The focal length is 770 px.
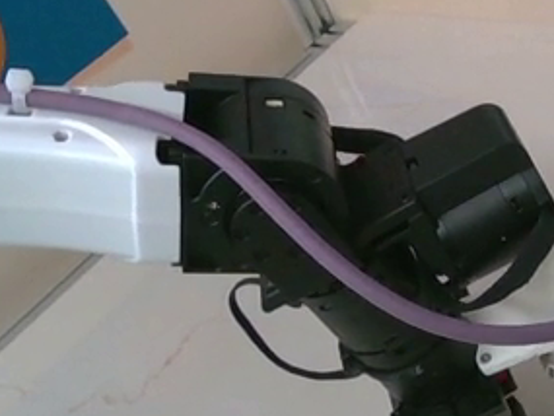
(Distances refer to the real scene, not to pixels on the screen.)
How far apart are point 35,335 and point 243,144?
55.3 centimetres

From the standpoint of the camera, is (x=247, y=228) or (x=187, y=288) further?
(x=187, y=288)

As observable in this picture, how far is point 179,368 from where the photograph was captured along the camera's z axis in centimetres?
65.6

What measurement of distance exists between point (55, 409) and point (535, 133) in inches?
18.99

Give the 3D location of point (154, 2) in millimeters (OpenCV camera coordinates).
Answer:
(-139, -239, 928)

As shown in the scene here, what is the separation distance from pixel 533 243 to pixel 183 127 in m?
0.148

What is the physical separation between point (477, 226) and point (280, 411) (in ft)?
1.003

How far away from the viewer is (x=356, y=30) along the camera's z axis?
96.5 centimetres

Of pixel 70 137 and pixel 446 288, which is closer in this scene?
pixel 70 137

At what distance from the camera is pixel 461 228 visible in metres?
0.312

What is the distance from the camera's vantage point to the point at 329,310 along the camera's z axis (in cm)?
33.2

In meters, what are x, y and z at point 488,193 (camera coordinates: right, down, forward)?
(0.088, -0.006, 0.310)

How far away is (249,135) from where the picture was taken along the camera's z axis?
0.305m

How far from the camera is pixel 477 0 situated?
835 mm

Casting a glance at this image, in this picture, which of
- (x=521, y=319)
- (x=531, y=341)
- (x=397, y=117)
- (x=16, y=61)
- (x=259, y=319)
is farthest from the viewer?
(x=16, y=61)

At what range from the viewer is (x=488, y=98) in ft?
2.407

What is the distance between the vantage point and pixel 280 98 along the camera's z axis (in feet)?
1.076

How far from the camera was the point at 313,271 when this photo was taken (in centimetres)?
30.9

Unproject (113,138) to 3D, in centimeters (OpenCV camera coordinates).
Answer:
(-5.8, -2.5, 29.4)

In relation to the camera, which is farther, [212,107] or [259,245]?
[212,107]

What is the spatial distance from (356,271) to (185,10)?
0.730 m

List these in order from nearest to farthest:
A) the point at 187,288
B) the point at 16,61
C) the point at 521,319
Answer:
1. the point at 521,319
2. the point at 187,288
3. the point at 16,61
